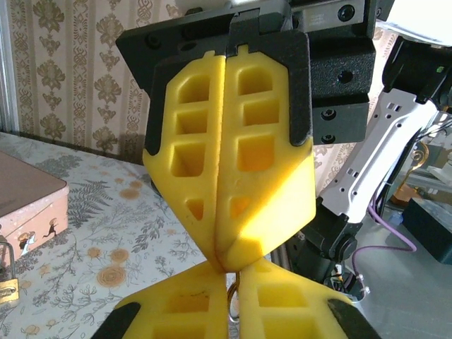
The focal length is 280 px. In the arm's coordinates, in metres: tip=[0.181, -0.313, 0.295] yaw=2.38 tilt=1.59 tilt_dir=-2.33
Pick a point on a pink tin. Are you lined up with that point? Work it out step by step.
Pink tin: pixel (28, 203)
Where the gripper would land if lowered straight down: (233, 270)
Gap right in the image ≈ -0.245 m
Gap up in the image ≈ 0.246 m
Image right, in the arm's axes = (cos(yaw), sin(yaw)) = (cos(2.38), sin(2.38)) = (-0.724, 0.690)
Image up, in the arm's axes = (-sin(yaw), cos(yaw)) = (-0.690, -0.724)
Move = gap right * image right + gap up * image up = -0.245 * (-0.724, 0.690) + 0.246 * (-0.690, -0.724) = (0.008, -0.347) m
New position = tip + move = (0.181, -0.313) + (0.008, -0.347) = (0.189, -0.660) m
Length of the move = sqrt(0.008^2 + (-0.347)^2) = 0.347 m
Lined up (within 0.02 m)? 0.347 >= 0.02, so no
